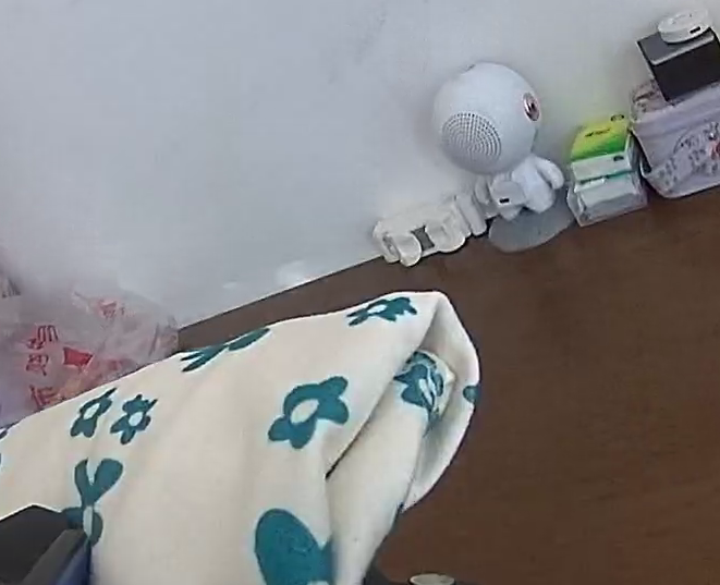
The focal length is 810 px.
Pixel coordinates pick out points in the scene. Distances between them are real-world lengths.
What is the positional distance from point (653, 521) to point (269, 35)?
19.47 inches

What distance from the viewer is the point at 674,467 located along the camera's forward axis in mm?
356

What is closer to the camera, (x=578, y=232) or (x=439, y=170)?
(x=578, y=232)

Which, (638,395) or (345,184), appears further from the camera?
(345,184)

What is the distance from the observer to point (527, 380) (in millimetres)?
473

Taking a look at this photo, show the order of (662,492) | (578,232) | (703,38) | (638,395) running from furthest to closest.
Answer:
(578,232)
(703,38)
(638,395)
(662,492)

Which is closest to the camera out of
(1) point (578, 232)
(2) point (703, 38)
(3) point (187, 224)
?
(2) point (703, 38)

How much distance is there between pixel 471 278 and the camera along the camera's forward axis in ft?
2.014

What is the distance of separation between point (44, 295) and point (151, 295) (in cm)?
13.7

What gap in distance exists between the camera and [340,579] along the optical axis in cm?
10.3

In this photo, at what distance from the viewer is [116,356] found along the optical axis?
76.2 cm

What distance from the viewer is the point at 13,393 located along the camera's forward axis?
0.811 metres

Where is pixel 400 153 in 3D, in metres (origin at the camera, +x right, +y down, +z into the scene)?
(0.036, -0.118, 0.688)

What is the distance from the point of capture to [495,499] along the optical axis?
0.405 meters

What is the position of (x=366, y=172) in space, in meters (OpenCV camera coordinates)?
(0.007, -0.105, 0.713)

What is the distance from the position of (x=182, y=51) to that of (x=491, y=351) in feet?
1.274

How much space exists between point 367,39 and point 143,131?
254 millimetres

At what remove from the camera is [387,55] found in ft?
2.098

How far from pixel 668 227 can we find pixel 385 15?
10.63 inches

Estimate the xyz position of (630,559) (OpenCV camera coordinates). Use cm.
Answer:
(12.1, 11.2, 32.8)

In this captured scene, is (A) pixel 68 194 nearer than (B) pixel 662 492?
No

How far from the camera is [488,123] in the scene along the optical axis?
565 millimetres

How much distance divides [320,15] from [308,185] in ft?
0.542
